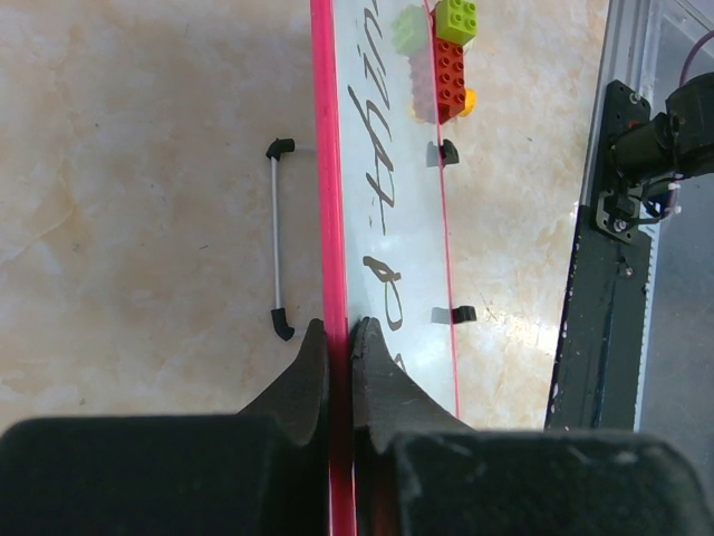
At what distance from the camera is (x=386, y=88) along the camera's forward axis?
0.712ft

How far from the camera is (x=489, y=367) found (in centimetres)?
45.4

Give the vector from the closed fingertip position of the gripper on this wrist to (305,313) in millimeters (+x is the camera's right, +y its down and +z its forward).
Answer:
(-38, 16, 231)

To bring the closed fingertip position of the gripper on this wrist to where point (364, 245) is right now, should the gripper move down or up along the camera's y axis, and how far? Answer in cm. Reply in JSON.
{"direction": "up", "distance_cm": 2.7}

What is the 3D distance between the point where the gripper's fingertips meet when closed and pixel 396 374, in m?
0.05

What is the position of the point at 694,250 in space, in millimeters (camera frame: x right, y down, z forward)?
(429, -22, 616)

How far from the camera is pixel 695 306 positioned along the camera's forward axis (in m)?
0.60

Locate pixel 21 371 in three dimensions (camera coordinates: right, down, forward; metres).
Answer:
(-0.209, 0.064, 0.293)

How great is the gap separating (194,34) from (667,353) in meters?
0.59

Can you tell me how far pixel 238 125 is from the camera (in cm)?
37.7

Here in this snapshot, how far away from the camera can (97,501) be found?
3.0cm

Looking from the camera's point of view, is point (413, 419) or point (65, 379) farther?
point (65, 379)

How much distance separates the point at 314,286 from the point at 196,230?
0.10 m

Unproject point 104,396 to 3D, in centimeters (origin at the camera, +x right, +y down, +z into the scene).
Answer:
(-16.6, 8.5, 31.2)

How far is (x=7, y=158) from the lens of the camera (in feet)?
1.00

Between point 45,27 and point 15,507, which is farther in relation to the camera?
point 45,27

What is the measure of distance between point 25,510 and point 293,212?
0.36 m

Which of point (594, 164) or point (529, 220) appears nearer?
point (529, 220)

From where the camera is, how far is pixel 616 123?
0.58 metres

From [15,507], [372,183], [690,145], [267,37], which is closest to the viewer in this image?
[15,507]

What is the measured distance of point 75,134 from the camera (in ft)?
1.06

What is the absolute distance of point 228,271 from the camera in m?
0.36

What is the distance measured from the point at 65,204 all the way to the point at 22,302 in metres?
0.07

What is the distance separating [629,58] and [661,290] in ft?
0.97

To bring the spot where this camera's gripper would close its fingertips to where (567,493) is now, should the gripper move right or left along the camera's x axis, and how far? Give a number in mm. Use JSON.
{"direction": "right", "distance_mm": 17}

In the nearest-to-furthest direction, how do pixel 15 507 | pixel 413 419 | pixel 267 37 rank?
pixel 15 507, pixel 413 419, pixel 267 37

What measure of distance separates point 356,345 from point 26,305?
275 millimetres
